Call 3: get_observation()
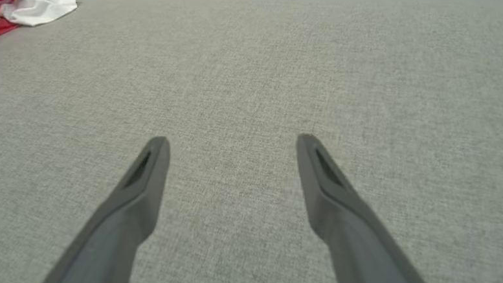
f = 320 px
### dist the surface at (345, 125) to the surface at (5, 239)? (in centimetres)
Estimated: 20.0 centimeters.

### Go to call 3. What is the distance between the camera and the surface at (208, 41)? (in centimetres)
About 27.8 centimeters.

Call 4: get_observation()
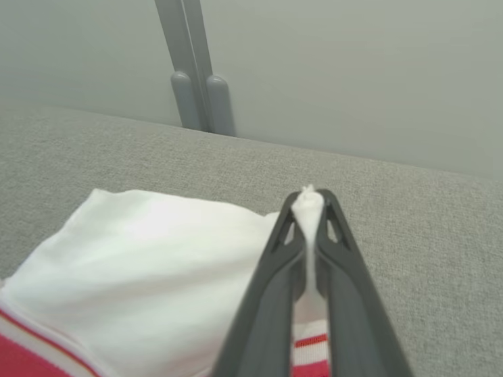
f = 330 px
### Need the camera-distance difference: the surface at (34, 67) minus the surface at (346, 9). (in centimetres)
Looks like 25.0 centimeters.

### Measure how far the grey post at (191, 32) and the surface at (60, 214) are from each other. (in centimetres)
I'd say 42.2 centimeters.

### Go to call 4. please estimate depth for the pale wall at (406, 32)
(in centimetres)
It's 45.7 centimeters away.

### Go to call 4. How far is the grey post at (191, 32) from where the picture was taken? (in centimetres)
The depth is 56.0 centimeters.

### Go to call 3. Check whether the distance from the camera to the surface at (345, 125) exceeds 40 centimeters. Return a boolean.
False

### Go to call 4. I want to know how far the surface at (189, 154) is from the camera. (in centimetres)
Looks like 29.2 centimeters.

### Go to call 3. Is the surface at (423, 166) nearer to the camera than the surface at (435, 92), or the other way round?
The surface at (423, 166) is nearer.

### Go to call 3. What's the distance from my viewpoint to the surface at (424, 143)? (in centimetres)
I'd say 17.9 centimeters.

